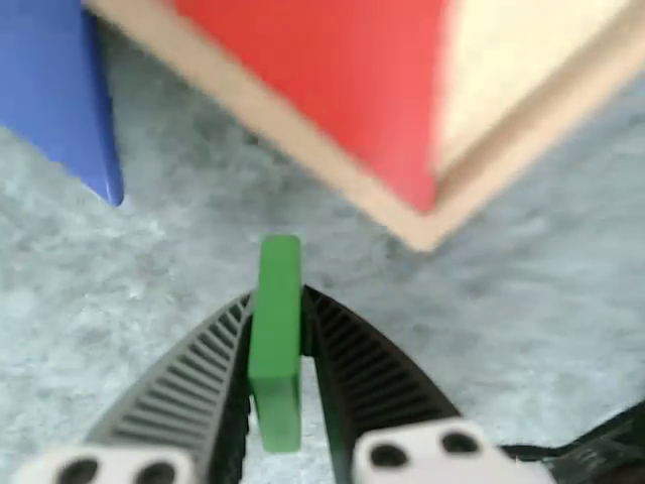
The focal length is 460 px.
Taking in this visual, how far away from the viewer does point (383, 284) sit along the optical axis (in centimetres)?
16.6

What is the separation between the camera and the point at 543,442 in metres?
0.240

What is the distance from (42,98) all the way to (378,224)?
0.101m

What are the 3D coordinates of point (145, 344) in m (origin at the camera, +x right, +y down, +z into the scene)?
(-0.066, 0.043, 0.182)

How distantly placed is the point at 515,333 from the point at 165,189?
0.143 metres

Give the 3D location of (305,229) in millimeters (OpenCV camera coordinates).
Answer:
(-2, -2, 152)

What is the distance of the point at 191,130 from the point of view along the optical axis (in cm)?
12.9

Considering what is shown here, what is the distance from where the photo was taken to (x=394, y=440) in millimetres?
72

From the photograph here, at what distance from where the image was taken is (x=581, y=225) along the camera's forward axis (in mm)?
151

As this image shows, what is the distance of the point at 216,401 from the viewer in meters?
0.085

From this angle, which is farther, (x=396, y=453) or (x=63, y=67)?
(x=63, y=67)

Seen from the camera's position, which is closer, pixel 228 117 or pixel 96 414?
pixel 228 117

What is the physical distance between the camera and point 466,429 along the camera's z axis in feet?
0.246

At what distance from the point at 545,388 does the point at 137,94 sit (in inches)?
8.04

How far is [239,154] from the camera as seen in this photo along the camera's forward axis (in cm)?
13.5

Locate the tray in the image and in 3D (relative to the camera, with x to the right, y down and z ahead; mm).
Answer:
(355,117), at (11, -31, 121)

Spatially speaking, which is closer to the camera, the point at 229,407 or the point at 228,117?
the point at 229,407
